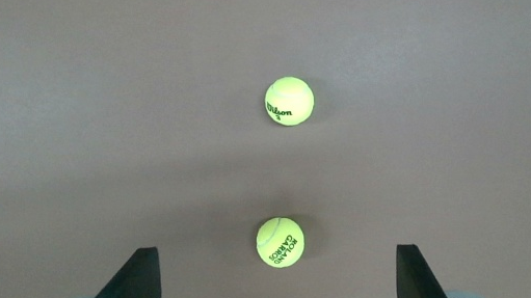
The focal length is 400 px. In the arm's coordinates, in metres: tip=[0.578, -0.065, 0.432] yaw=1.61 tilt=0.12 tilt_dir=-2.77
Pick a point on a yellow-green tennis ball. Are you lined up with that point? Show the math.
Yellow-green tennis ball: at (289, 97)
Going straight down, the gripper lands at: (306, 146)
Gap right in the picture ≈ -0.020 m
Gap up in the picture ≈ 0.072 m
Picture right, in the arm's axes = (cos(yaw), sin(yaw)) = (cos(1.61), sin(1.61)) = (-0.039, 0.999)
Picture up, in the arm's axes = (-sin(yaw), cos(yaw)) = (-0.999, -0.039)
Move = gap right × picture right + gap up × picture up = -0.020 × (-0.039, 0.999) + 0.072 × (-0.999, -0.039) = (-0.071, -0.023) m
Target = tip + move = (0.578, -0.065) + (-0.071, -0.023) = (0.507, -0.088) m
Distance to move = √((-0.071)² + (-0.023)²) = 0.075 m
Lined up (within 0.02 m)? 0.075 ≥ 0.02, so no
